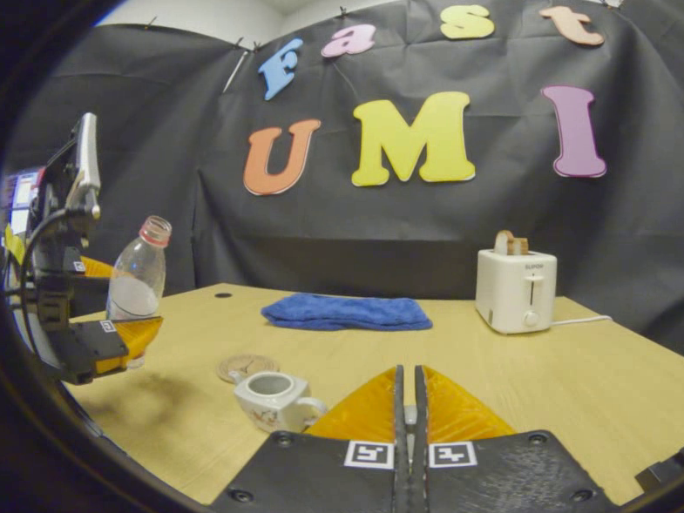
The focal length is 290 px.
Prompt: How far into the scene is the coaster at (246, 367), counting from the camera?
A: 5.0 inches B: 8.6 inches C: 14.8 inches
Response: C

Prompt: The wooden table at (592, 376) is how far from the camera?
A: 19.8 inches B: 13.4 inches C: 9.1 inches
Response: C

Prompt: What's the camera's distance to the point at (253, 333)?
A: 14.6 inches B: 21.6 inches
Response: B

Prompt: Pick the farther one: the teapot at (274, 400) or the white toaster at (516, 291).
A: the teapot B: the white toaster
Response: B

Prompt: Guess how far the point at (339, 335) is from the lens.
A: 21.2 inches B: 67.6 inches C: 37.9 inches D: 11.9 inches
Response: A

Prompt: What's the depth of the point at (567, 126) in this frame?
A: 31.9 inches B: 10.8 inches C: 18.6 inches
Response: C

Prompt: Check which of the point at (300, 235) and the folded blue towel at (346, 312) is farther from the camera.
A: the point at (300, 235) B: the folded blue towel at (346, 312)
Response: A

